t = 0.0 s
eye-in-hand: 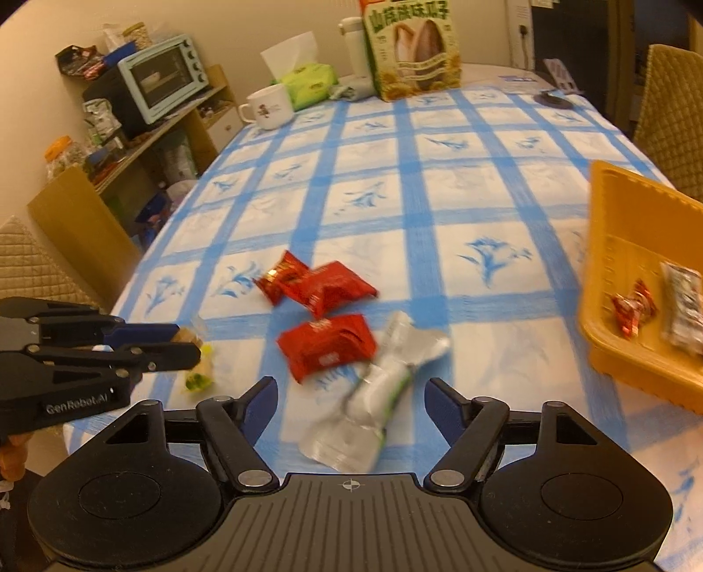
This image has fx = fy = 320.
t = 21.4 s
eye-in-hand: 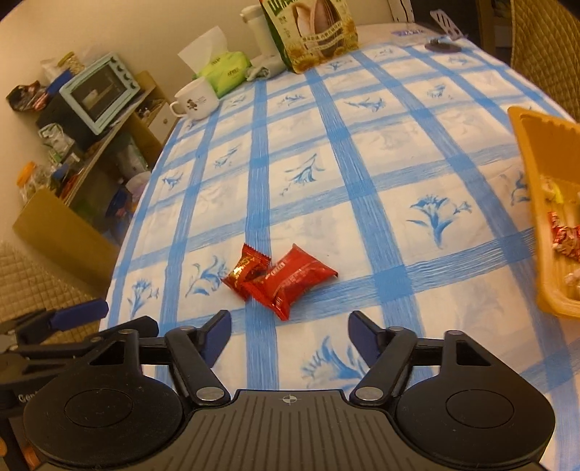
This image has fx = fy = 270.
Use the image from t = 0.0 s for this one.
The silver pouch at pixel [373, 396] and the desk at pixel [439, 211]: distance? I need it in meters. About 0.209 m.
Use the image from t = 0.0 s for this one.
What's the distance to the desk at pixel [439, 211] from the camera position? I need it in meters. 0.318 m from the camera.
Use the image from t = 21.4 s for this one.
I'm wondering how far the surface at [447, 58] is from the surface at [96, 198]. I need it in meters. Around 1.459 m, point to point.
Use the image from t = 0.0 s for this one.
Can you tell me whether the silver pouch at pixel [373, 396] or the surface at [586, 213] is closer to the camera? The closer one is the silver pouch at pixel [373, 396].
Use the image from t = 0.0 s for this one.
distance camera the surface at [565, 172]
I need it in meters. Somewhere near 0.320 m.
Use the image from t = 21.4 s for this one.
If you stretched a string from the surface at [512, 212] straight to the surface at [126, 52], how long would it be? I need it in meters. About 1.582 m.
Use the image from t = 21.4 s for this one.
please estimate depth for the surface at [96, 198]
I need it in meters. The surface at [96, 198] sits about 1.083 m away.
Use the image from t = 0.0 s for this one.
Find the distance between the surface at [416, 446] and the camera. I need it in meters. About 0.189 m from the camera.
